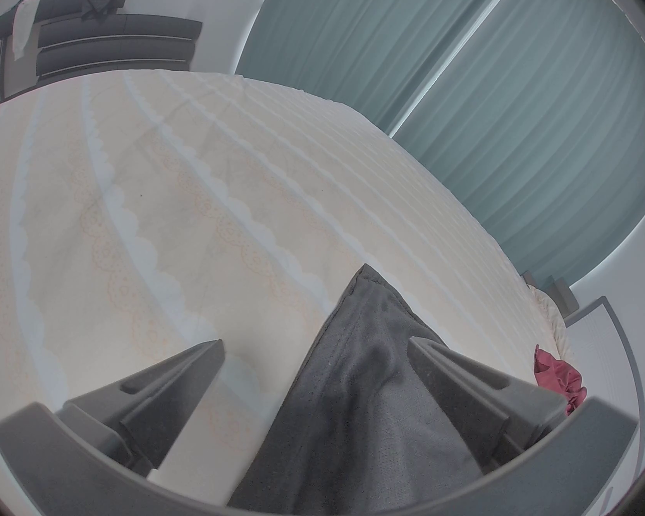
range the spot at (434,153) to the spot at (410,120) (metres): 0.256
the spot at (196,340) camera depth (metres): 0.087
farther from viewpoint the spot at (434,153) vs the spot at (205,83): spot at (434,153)
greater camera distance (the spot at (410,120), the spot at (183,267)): spot at (410,120)
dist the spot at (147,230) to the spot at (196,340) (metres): 0.076
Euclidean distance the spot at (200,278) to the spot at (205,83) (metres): 0.416
